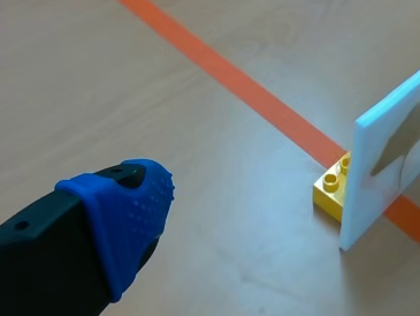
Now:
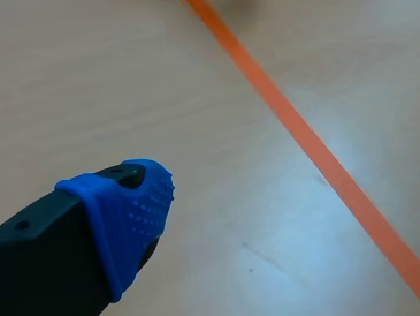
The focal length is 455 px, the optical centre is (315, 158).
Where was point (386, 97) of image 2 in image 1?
[366, 48]
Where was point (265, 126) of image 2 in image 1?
[228, 115]
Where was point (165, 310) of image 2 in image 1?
out of view
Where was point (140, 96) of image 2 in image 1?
[59, 110]
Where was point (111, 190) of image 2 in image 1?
on the gripper
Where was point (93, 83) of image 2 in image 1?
out of view
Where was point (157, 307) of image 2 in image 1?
out of view
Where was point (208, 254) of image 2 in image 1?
[197, 300]
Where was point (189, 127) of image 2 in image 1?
[131, 137]
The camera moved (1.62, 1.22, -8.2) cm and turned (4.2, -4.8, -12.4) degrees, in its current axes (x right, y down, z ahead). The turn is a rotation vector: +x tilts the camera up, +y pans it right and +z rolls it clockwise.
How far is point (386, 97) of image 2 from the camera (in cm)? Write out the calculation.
In image 1: (366, 48)
Lens distortion: small
Without the rotation = (366, 48) rotated by (-4.2, 4.8, 12.4) degrees = (423, 99)
Disparity in x = 423 − 386 = 37 px
Pixels from centre = 423 − 315 = 108 px
Depth = (focal length × move right − pixels from centre × move ahead) / disparity = (455 × 1.62 − 108 × (-8.2)) / 37 = (737.1 − (-885.6)) / 37 = 1622.7 / 37 = 43.9 cm
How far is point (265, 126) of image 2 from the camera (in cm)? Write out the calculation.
In image 1: (228, 115)
Lens distortion: small
Without the rotation = (228, 115) rotated by (-4.2, 4.8, 12.4) degrees = (275, 135)
Disparity in x = 275 − 265 = 10 px
Pixels from centre = 275 − 315 = -40 px
Depth = (focal length × move right − pixels from centre × move ahead) / disparity = (455 × 1.62 − (-40) × (-8.2)) / 10 = (737.1 − 328) / 10 = 409.1 / 10 = 40.9 cm
